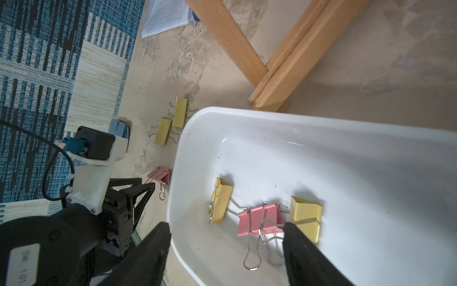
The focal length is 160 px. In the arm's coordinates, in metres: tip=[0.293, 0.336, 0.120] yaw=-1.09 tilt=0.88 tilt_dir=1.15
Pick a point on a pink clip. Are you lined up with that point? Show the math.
Pink clip: at (273, 216)
Going straight down, the gripper lands at: (283, 206)
Offset right in the picture ≈ -0.007 m
Offset up in the picture ≈ -0.009 m
Picture right, in the arm's axes = (cos(yaw), sin(yaw)) = (cos(-1.09), sin(-1.09)) = (0.462, -0.887)
Picture up, in the arm's axes = (-sin(yaw), cos(yaw)) = (0.887, 0.462)
Move = offset right × picture right + offset up × picture up = -0.007 × (0.462, -0.887) + (-0.009) × (0.887, 0.462) = (-0.011, 0.002) m
New position = tip + move = (0.293, 0.336) + (-0.011, 0.002) = (0.282, 0.338) m
Distance to move = √((-0.011)² + 0.002²) = 0.011 m
Lined up (within 0.02 m)? 0.011 < 0.02, so yes
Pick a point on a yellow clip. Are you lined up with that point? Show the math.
Yellow clip: at (181, 101)
Going straight down, the gripper lands at: (283, 206)
Offset right in the picture ≈ -0.171 m
Offset up in the picture ≈ 0.152 m
Picture right, in the arm's axes = (cos(yaw), sin(yaw)) = (cos(-1.09), sin(-1.09)) = (0.462, -0.887)
Picture up, in the arm's axes = (-sin(yaw), cos(yaw)) = (0.887, 0.462)
Move = offset right × picture right + offset up × picture up = -0.171 × (0.462, -0.887) + 0.152 × (0.887, 0.462) = (0.056, 0.222) m
New position = tip + move = (0.293, 0.336) + (0.056, 0.222) = (0.349, 0.558) m
Distance to move = √(0.056² + 0.222²) = 0.229 m
Lined up (within 0.02 m)? 0.229 ≥ 0.02, so no
